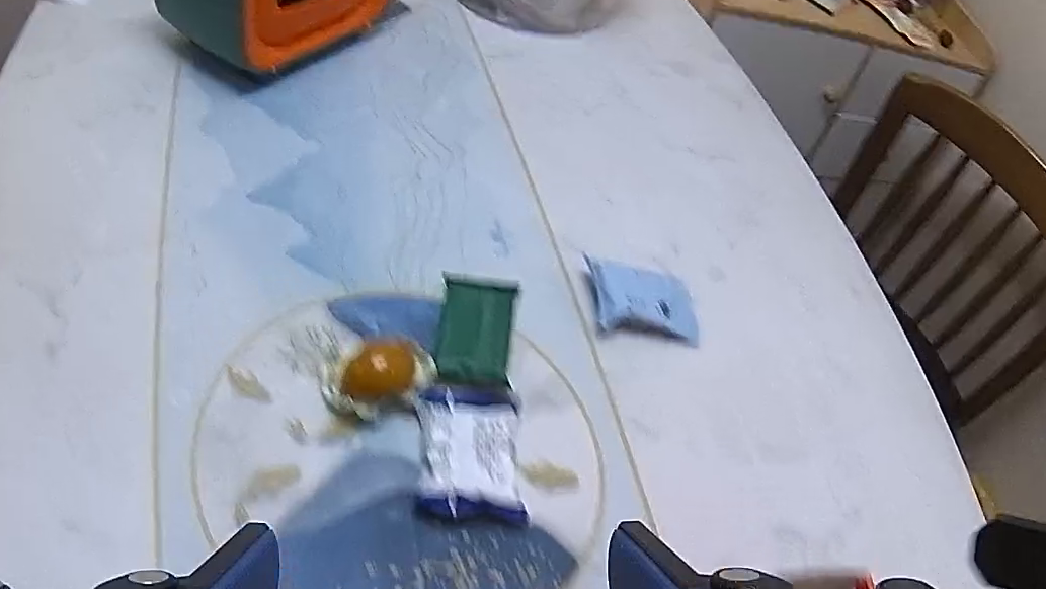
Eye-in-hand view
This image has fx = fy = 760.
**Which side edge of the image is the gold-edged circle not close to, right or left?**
Right

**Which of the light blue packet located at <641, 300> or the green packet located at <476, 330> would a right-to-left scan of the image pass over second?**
The green packet

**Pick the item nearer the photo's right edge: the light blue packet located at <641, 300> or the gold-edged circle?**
The light blue packet

